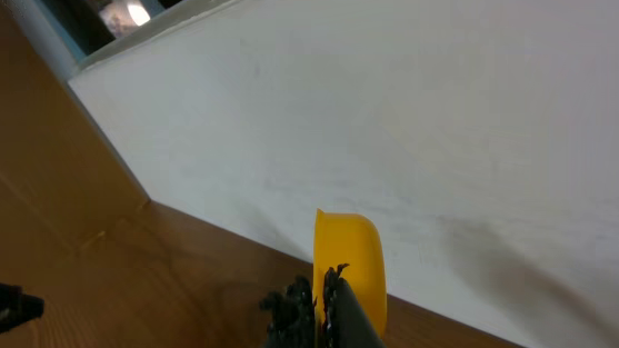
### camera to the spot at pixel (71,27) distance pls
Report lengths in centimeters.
78.1 cm or so.

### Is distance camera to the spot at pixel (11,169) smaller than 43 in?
yes

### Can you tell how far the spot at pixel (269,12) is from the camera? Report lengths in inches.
11.3 in from the camera.

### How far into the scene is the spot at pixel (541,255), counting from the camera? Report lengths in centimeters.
Somewhere near 25.4 cm.

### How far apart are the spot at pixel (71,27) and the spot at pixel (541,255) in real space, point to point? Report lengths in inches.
It comes to 37.0 in.

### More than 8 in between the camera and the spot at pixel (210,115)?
yes

